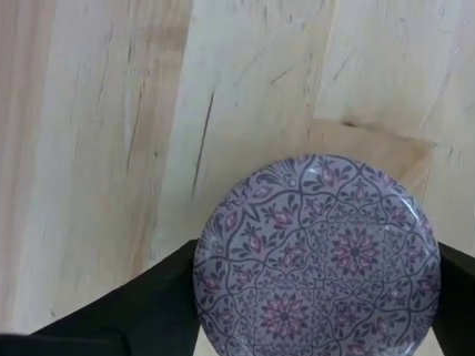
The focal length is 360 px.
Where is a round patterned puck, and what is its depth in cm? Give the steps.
Pixel: (316, 272)
Opposite edges: (194, 276), (438, 276)
Apparent span = 438 − 194 = 244 px
Actual span ≈ 5.9 cm
Distance from the camera = focal length × actual span / apparent span = 360 × 5.9 / 244 = 8.7 cm
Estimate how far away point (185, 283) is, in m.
0.085
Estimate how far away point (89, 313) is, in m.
0.064
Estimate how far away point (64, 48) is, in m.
0.118
